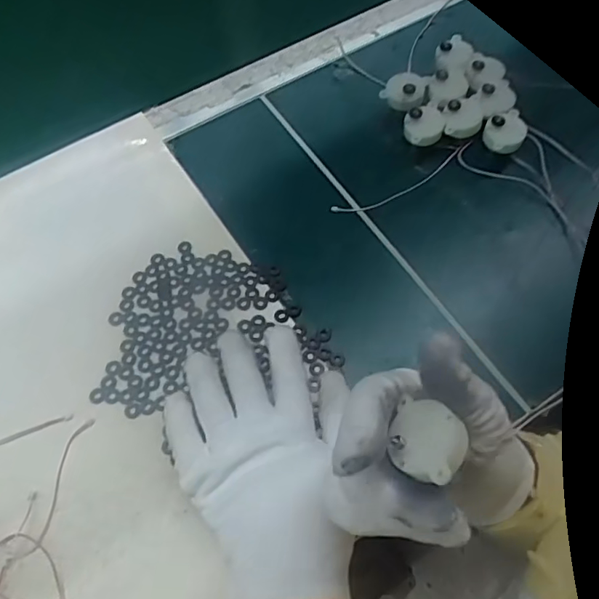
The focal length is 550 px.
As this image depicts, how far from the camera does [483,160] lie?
0.46m

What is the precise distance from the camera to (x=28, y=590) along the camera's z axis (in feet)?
1.06

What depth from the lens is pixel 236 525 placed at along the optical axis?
0.30 m

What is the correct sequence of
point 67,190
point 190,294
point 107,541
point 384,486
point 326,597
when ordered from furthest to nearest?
point 67,190 → point 190,294 → point 107,541 → point 326,597 → point 384,486

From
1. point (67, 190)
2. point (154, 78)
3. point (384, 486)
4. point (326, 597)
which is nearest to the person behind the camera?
point (384, 486)

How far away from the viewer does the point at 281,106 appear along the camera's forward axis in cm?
49.3

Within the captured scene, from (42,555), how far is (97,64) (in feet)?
2.73

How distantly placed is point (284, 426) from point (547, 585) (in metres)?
0.17

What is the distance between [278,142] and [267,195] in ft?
0.18

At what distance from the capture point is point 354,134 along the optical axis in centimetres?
47.5

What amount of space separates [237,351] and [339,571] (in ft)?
0.49

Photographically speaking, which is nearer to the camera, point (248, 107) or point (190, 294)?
point (190, 294)

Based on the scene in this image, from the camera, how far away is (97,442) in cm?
36.2

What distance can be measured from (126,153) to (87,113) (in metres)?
0.71

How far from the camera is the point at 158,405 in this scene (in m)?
0.37

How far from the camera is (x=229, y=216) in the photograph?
17.22 inches

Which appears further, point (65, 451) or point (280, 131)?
point (280, 131)

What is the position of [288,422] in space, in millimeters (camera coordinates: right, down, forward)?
(-7, 76, 339)

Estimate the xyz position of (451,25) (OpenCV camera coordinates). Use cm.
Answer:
(16.0, -28.8, 57.5)

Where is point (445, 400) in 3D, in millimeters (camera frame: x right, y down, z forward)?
(62, 43, 232)

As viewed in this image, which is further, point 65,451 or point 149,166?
point 149,166

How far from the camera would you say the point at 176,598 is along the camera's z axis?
319mm

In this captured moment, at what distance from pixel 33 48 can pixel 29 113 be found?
0.651 feet
